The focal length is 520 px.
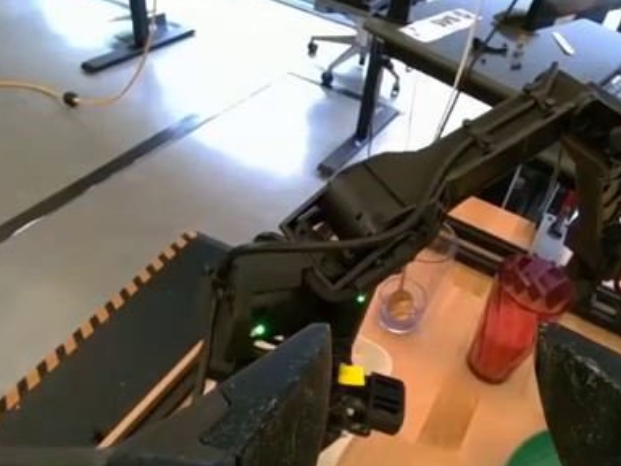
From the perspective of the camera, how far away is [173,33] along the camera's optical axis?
308.7 cm

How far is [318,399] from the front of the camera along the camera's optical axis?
92mm

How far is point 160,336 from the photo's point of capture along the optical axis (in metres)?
1.62

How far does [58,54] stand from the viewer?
9.265 ft

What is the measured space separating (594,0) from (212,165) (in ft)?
5.56

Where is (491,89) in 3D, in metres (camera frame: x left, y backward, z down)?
(-0.347, -0.972, -0.276)

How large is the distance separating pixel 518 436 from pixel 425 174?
383mm

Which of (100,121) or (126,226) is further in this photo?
(100,121)

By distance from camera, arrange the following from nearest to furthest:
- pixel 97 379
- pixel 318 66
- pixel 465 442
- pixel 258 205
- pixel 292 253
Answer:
pixel 292 253 → pixel 465 442 → pixel 97 379 → pixel 258 205 → pixel 318 66

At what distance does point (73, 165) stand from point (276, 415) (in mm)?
2339

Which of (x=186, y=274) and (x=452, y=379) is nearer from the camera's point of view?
(x=452, y=379)

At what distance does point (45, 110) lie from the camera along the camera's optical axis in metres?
2.46

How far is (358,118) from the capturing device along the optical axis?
2.52 m

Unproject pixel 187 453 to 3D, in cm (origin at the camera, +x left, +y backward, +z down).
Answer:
(1.3, -5.8, 2.4)

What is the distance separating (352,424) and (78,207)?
6.025 ft

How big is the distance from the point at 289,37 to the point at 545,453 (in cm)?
312.2

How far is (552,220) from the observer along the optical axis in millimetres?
863

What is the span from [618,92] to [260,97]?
76.53 inches

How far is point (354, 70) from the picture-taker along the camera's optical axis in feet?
9.87

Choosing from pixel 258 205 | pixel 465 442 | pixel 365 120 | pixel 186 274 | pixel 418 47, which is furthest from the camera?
pixel 365 120

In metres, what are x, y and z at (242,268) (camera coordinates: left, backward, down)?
(0.042, -0.340, 0.023)

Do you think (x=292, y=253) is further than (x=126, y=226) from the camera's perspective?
No

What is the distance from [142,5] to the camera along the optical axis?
2842 millimetres
